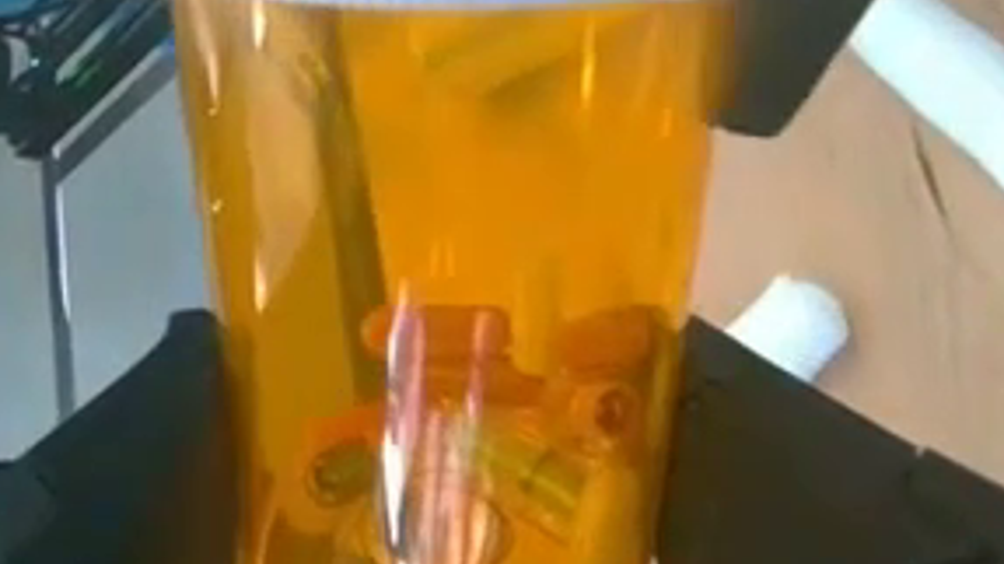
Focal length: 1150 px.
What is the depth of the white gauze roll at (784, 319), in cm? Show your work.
Physical span ≈ 2.7 cm
Edge pixels: (760, 297), (831, 360)
Span in pixels = √((831 - 760)² + (360 - 297)²) = 95 px
Distance from the camera = focal length · physical span / span in pixels = 1150 · 2.7 / 95 = 32.7 cm
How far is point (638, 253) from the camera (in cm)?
8.3
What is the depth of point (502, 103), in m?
0.074
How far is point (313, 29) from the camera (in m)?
0.075
